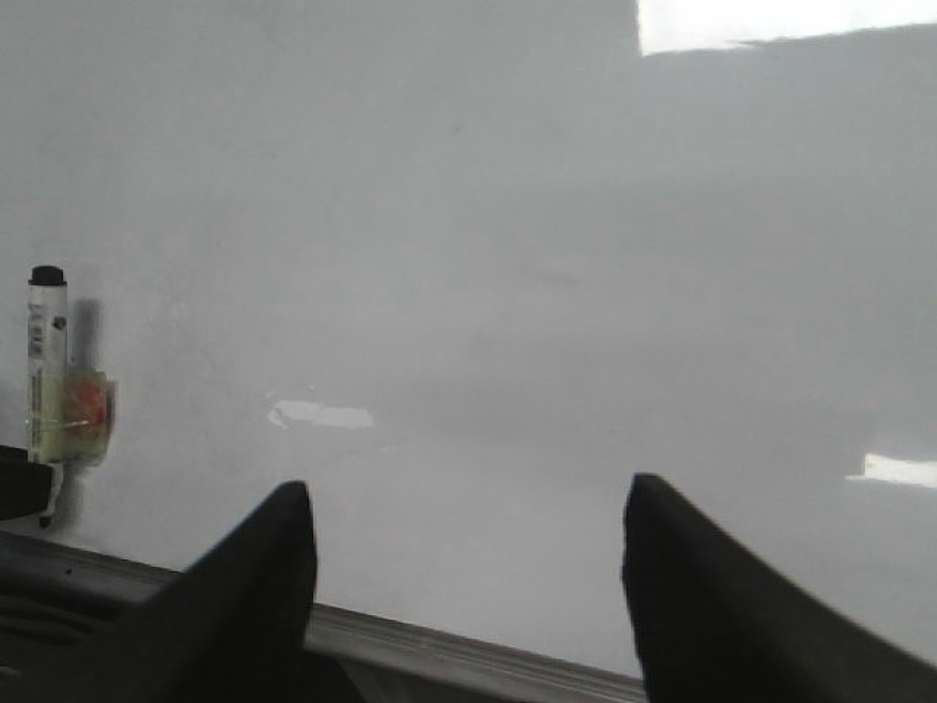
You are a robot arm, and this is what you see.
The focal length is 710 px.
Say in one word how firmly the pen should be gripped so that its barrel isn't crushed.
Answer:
Gently
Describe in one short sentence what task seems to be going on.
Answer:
A robot seems to be getting ready to write on or wipe a whiteboard.
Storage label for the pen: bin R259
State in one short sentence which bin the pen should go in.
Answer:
The pen should go in bin R259.
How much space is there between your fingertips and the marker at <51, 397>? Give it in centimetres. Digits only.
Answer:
31.3
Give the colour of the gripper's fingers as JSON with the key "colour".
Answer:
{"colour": "black"}
